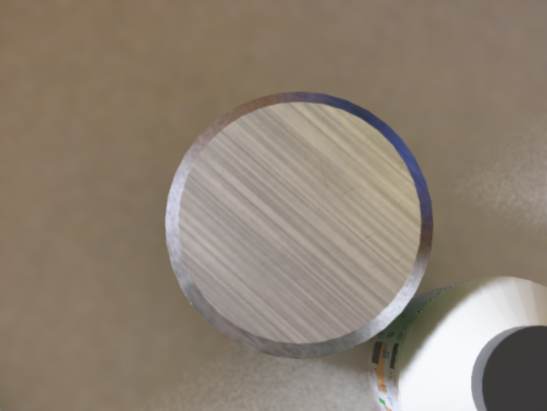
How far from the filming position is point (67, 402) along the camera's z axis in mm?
357

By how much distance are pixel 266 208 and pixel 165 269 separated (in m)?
0.117

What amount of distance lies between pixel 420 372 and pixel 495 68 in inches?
6.28

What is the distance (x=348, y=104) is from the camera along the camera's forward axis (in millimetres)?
263

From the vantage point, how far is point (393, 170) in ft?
0.845

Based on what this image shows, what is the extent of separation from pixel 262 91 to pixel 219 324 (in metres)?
0.142

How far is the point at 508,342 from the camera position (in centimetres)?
22.9

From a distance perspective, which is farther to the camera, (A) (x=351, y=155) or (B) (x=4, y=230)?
(B) (x=4, y=230)

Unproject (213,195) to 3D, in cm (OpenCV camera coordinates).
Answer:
(-1.6, -0.3, 25.7)

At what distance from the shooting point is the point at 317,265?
0.834 ft

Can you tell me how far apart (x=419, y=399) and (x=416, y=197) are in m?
0.056

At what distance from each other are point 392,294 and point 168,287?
13.2 centimetres

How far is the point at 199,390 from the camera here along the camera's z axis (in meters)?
0.358

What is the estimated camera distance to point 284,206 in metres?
0.256

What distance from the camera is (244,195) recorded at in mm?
257

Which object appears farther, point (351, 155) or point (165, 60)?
point (165, 60)

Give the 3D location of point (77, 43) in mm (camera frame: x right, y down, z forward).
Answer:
(-78, -65, 376)

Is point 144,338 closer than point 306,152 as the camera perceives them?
No

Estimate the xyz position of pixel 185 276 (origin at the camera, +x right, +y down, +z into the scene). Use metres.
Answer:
(-0.024, 0.019, 0.255)

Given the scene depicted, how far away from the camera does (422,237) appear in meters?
0.256

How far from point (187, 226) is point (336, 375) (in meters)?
0.128
